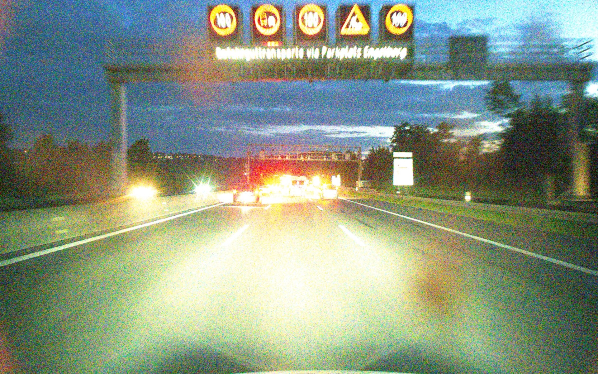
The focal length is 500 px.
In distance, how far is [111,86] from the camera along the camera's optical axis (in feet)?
73.2

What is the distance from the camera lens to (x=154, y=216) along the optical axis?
68.4 feet

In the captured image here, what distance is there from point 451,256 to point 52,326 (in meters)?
8.14

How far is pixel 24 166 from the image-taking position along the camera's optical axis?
56.9 metres

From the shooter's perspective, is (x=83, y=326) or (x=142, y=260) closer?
(x=83, y=326)

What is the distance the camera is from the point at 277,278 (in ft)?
26.6

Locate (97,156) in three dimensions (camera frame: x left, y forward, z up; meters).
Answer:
(32.64, 79.59, 4.10)

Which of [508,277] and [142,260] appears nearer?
[508,277]

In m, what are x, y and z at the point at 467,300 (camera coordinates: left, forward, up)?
(-2.22, 6.79, -1.49)

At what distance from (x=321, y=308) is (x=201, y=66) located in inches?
710

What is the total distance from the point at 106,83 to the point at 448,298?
19954mm

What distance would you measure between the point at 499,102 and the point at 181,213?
21.5 meters

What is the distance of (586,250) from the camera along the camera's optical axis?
12.3 m

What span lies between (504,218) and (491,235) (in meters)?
7.27

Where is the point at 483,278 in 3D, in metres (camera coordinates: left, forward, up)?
(-2.99, 8.38, -1.50)

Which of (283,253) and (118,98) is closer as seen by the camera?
(283,253)

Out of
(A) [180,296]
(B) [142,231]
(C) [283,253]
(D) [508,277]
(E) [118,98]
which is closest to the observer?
(A) [180,296]

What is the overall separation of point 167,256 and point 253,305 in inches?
175

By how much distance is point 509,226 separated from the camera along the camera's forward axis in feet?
63.9

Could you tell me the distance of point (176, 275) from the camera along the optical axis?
8252mm

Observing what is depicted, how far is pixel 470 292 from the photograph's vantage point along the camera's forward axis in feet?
23.9

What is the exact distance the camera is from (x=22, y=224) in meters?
11.1

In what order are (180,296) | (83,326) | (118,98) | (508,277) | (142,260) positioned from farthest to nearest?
(118,98) > (142,260) > (508,277) > (180,296) > (83,326)
